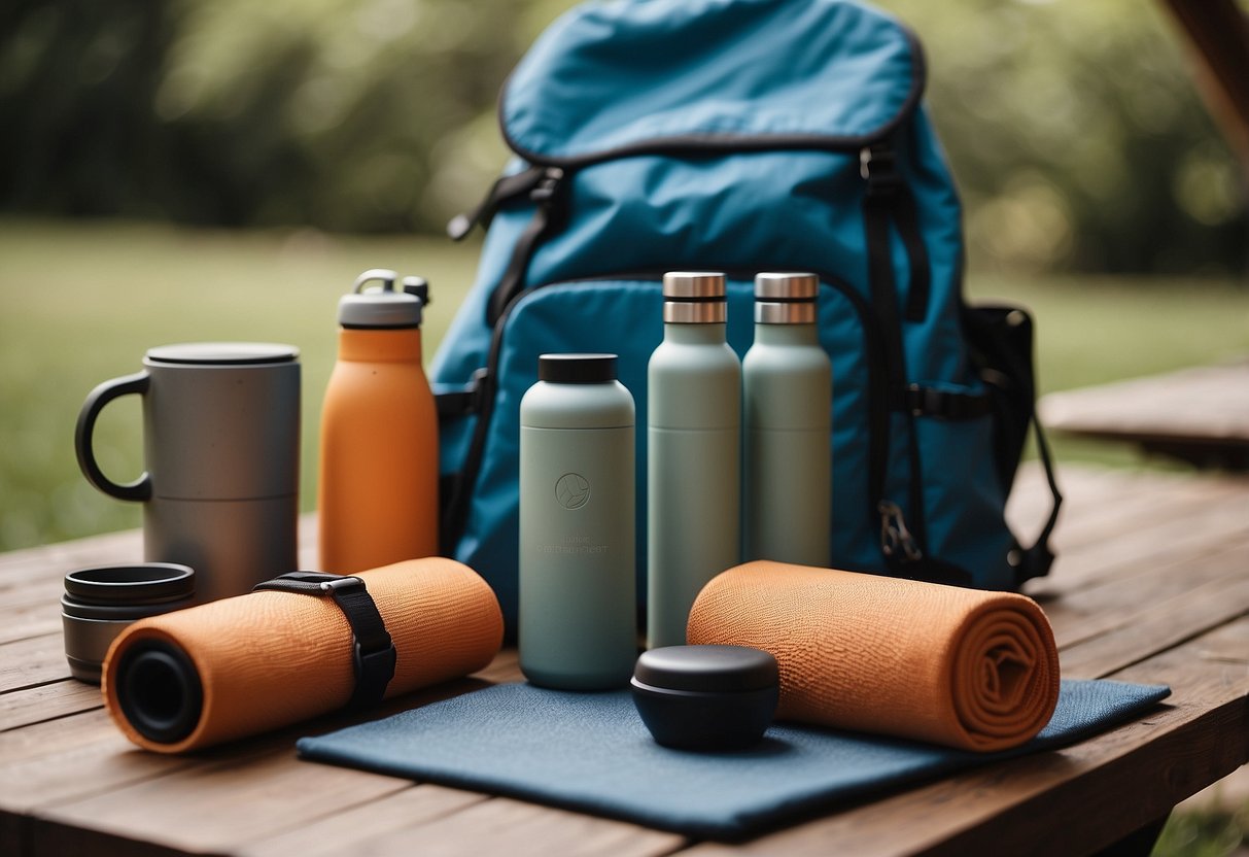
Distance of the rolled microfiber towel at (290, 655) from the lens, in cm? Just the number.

133.8

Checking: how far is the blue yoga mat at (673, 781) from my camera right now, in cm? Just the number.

126.3

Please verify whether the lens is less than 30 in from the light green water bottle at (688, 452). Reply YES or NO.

NO.

